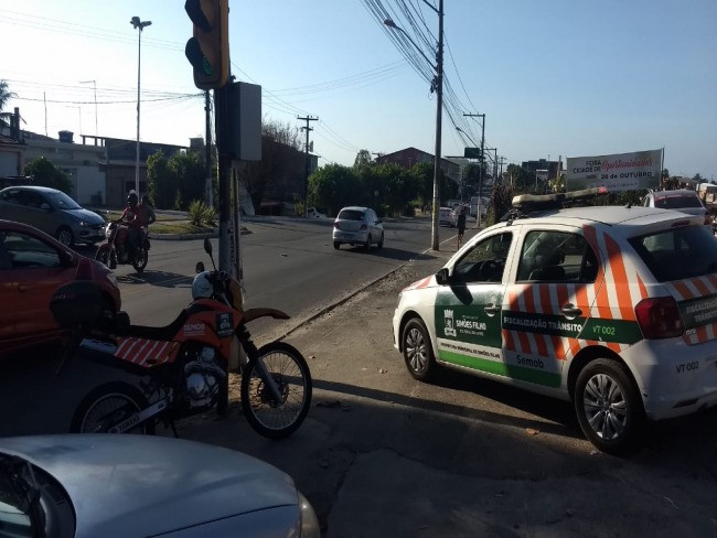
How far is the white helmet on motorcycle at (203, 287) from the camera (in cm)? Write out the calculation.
Endpoints: (202, 272), (202, 298)
Physical size ≈ 20.9 cm
Size in the image = 298 - 272 = 26 px
Focal length ≈ 650 px
Depth = focal length × physical size / size in the image = 650 × 20.9 / 26 = 522.5 cm
